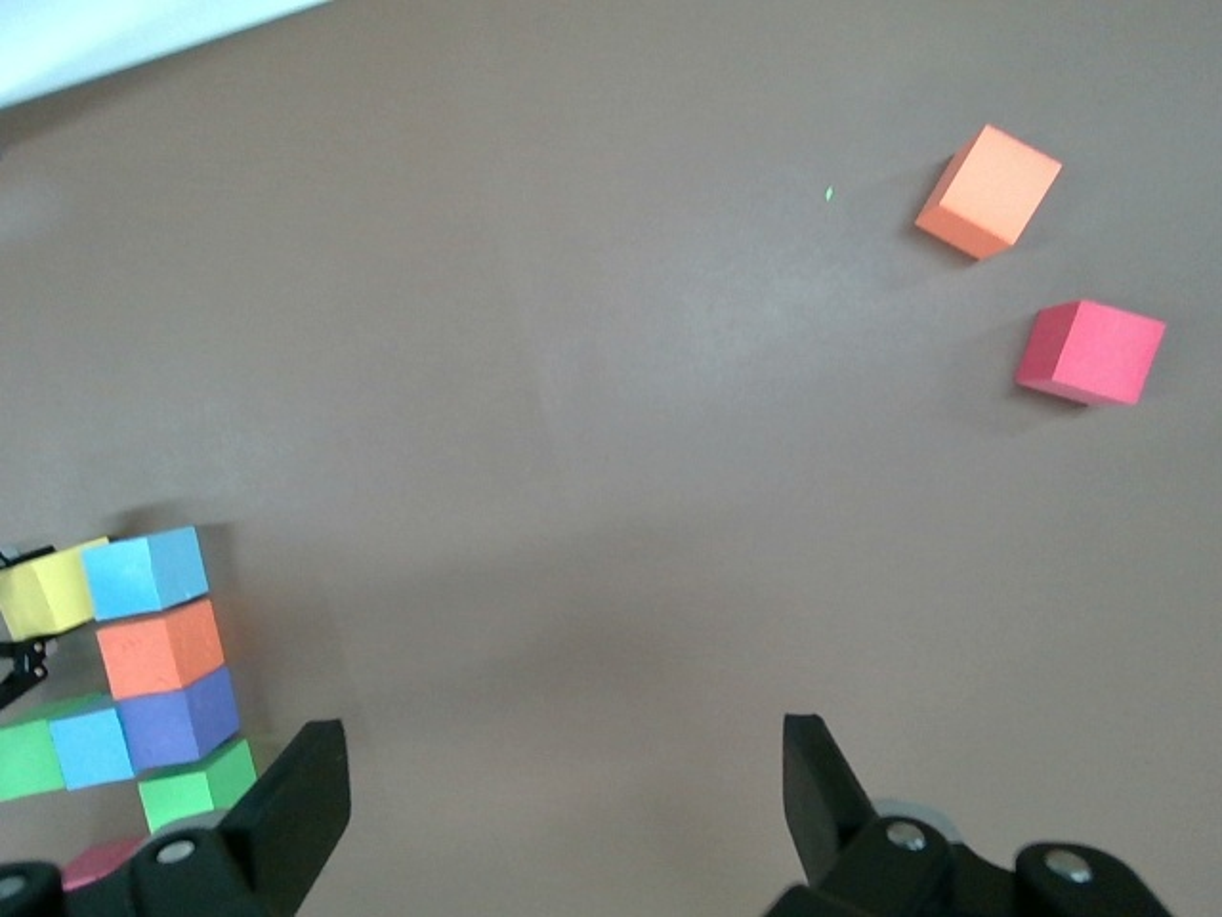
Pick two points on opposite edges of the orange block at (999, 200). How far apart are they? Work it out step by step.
True size ≈ 6.7 cm
Edges: (948, 169), (1030, 219)
Apparent size = √((1030 - 948)² + (219 - 169)²) = 96 px
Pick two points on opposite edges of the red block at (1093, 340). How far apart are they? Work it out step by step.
True size ≈ 6.9 cm
Edges: (1076, 399), (1104, 304)
Apparent size = √((1104 - 1076)² + (399 - 304)²) = 99 px
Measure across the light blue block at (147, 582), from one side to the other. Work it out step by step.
True size ≈ 6.1 cm
Edges: (137, 537), (154, 611)
Apparent size = √((154 - 137)² + (611 - 537)²) = 76 px
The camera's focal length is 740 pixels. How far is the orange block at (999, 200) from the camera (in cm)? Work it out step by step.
Depth = focal length · true size / apparent size = 740 · 6.7 / 96 = 51.6 cm
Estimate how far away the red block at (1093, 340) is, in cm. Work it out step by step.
Depth = focal length · true size / apparent size = 740 · 6.9 / 99 = 51.6 cm
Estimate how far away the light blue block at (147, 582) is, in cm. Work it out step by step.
Depth = focal length · true size / apparent size = 740 · 6.1 / 76 = 59.4 cm
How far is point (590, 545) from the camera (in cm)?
62.0
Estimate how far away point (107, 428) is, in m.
0.645
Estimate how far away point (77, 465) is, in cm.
64.9
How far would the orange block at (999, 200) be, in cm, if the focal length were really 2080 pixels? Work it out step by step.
Depth = focal length · true size / apparent size = 2080 · 6.7 / 96 = 145.2 cm
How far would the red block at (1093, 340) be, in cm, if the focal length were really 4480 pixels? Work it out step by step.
Depth = focal length · true size / apparent size = 4480 · 6.9 / 99 = 312.2 cm
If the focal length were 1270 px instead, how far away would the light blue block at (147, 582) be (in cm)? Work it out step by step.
Depth = focal length · true size / apparent size = 1270 · 6.1 / 76 = 101.9 cm
